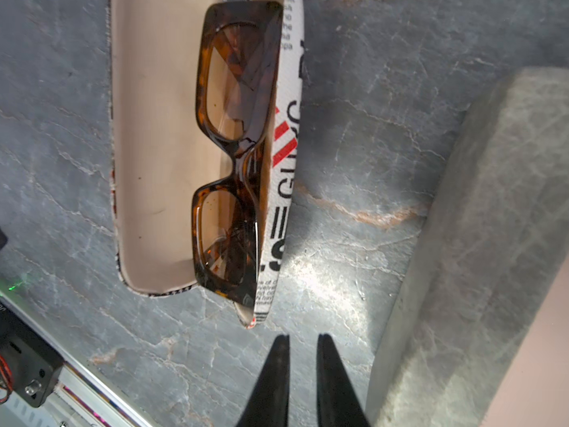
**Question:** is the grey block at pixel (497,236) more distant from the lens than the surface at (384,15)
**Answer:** no

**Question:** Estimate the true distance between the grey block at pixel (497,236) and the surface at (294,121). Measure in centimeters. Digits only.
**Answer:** 7.4

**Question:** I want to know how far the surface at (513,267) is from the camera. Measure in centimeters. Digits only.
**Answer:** 8.1

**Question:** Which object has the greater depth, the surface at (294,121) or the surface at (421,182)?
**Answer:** surface at (421,182)

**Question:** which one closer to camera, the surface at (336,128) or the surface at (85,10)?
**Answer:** surface at (336,128)

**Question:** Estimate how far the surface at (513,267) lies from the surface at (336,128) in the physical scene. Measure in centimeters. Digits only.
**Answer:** 9.9

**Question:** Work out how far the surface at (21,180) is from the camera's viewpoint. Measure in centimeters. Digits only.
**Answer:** 22.7

